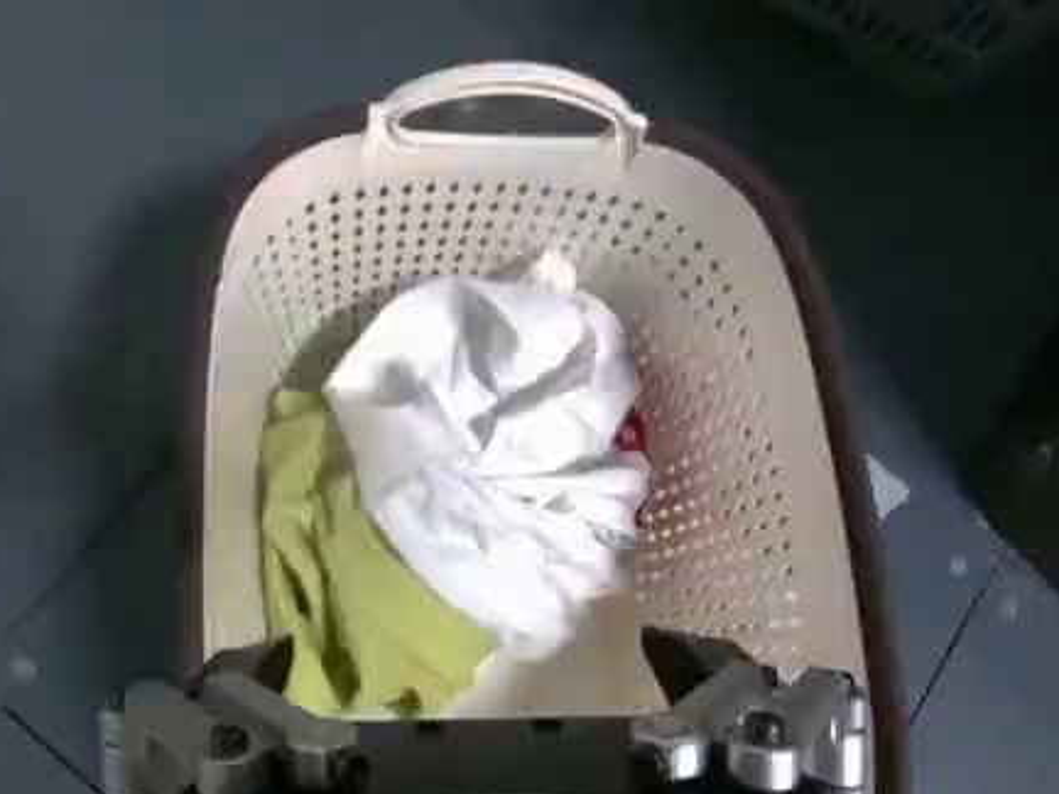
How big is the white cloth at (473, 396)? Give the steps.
Real span ≈ 20.0 cm
Edges: (392, 302), (613, 558)
Span in pixels = √((613 − 392)² + (558 − 302)²) = 338 px
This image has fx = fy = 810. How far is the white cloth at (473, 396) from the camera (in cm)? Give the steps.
Depth = focal length × real span ÷ span in pixels = 810 × 20.0 ÷ 338 = 47.9 cm
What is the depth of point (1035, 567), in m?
0.589
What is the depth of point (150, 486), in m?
0.548
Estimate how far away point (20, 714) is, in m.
0.501
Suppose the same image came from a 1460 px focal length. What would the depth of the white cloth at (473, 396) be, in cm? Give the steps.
Depth = focal length × real span ÷ span in pixels = 1460 × 20.0 ÷ 338 = 86.4 cm
